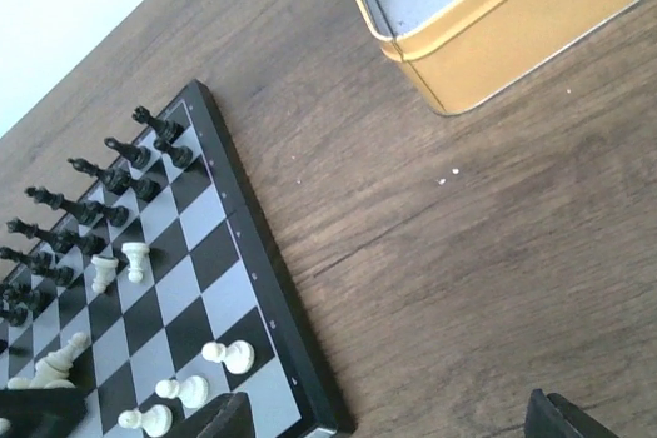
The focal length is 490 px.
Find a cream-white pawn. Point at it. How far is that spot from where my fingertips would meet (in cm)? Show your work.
Where the fingertips would meet: pixel (388, 424), depth ~ 9.5 cm
Cream-white pawn: pixel (192, 391), depth ~ 24.1 cm
Ahead = object depth - fingertip depth = 24.1 - 9.5 = 14.6 cm
Right of the fingertips ~ -9.5 cm
Down from the fingertips ~ 3.7 cm
Distance = sqrt(ahead**2 + right**2 + down**2) = sqrt(14.6**2 + (-9.5)**2 + 3.7**2) = 17.8 cm
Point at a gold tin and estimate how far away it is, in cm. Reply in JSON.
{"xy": [467, 19], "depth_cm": 19.5}
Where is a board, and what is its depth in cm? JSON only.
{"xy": [217, 284], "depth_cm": 26.9}
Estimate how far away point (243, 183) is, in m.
0.30
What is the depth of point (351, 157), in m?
0.27
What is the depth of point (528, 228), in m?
0.20
